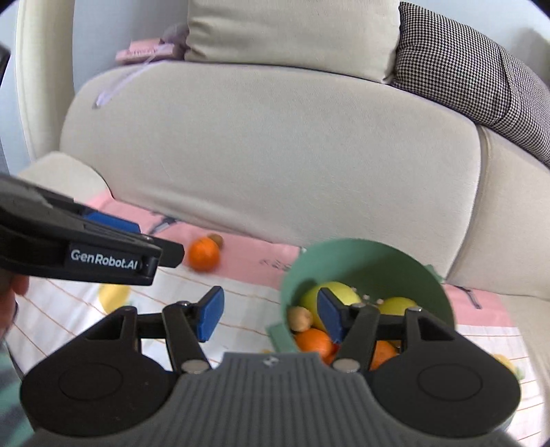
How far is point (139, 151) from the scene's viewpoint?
44.4 cm

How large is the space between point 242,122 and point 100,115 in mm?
348

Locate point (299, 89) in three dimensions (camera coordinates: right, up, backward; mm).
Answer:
(44, 228, -373)

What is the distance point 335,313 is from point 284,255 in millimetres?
293

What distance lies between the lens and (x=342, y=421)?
0.035m

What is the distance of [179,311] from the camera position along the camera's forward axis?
8.9 cm

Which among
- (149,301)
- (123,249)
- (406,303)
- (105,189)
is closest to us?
(123,249)

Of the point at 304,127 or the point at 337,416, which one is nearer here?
the point at 337,416

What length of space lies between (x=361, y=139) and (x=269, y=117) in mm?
149

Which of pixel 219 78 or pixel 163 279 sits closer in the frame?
pixel 163 279

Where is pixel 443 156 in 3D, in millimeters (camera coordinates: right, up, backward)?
(287, 124, -350)

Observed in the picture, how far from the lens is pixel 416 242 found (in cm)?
39.3

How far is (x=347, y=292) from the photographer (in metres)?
0.266

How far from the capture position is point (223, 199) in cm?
43.5

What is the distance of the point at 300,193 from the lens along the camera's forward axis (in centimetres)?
40.6

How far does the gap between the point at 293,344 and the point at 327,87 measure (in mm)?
376

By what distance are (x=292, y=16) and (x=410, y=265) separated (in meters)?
0.440

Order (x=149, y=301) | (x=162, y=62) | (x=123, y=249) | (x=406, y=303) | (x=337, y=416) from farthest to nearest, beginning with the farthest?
(x=162, y=62)
(x=149, y=301)
(x=406, y=303)
(x=123, y=249)
(x=337, y=416)

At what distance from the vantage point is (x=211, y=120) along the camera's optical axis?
401 mm

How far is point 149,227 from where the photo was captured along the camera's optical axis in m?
0.411

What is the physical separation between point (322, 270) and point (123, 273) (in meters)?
0.245

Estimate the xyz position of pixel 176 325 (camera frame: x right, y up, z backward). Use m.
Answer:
(-0.032, -0.032, -0.078)
